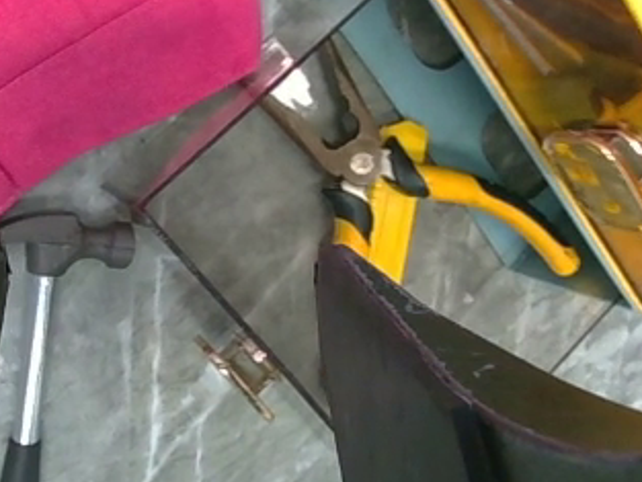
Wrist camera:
What is the depth value of the hammer located at column 29, row 425 (centimeters)?
Answer: 29.1 cm
Could you estimate how far the surface at column 83, row 433 is from the camera (centimeters)?
Answer: 31.2 cm
Range to the surface at column 177, row 191 (centimeters)?
Answer: 31.2 cm
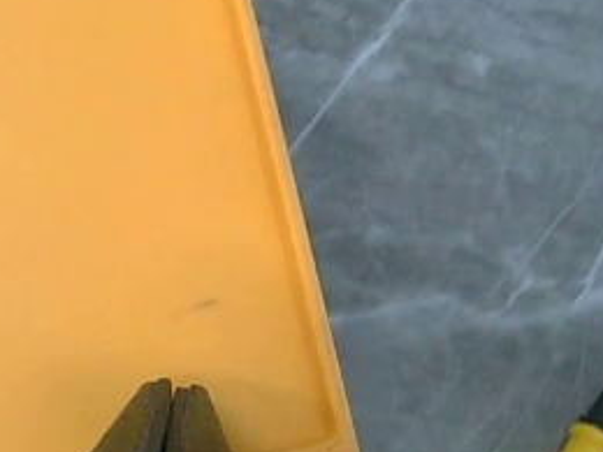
What is the depth value of the surface at column 105, row 416 (centimeters)?
Answer: 14.7 cm
Could you estimate how far the surface at column 135, row 388 is from the camera (centimeters)?
Answer: 15.1 cm
Range to the surface at column 221, row 297 (centimeters)?
Answer: 16.0 cm
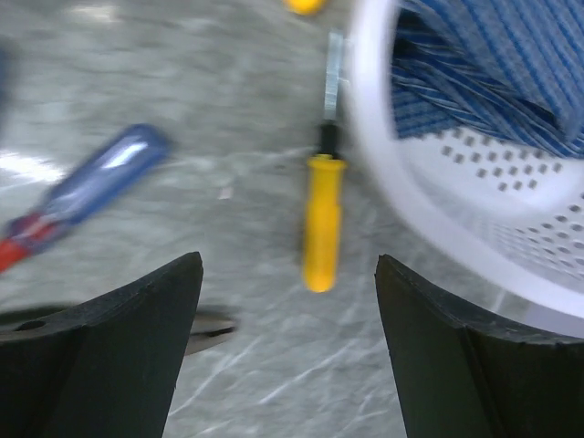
What is the depth value of the surface at column 44, row 295 (centimeters)?
Answer: 19.2 cm
Could you estimate how far the surface at column 33, row 257 is from the camera (centimeters)?
Answer: 18.5 cm
Range to the yellow-handled screwdriver located at column 319, row 224 (centimeters)?
Answer: 20.2 cm
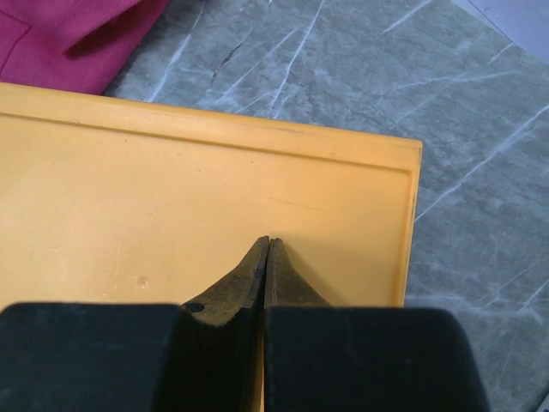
What is the depth value of the surface at column 395, row 183 (centimeters)?
Answer: 15.1 cm
Could you estimate how far the lid located at column 154, row 189 is from the camera (centimeters)?
Answer: 15.4 cm
Range to the surface at column 505, row 294 (centimeters)?
Answer: 29.2 cm
